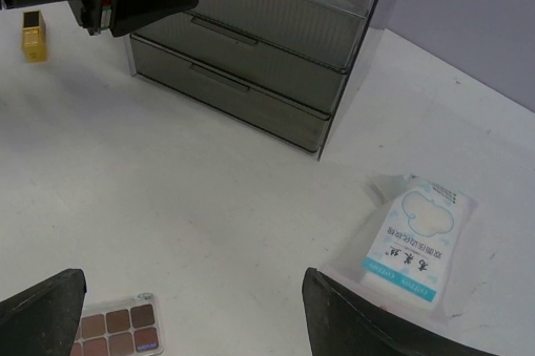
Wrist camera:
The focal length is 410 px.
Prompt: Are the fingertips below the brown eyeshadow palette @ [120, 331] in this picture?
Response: No.

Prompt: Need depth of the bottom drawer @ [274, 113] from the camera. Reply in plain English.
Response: The depth of the bottom drawer @ [274, 113] is 43.2 cm.

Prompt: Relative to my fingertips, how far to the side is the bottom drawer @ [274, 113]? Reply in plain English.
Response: Laterally, the bottom drawer @ [274, 113] lies away from the gripper tips by 7.2 cm right.

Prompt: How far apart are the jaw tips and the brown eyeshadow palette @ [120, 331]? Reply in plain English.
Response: Measured from the fingertips, the brown eyeshadow palette @ [120, 331] is 21.7 cm away.

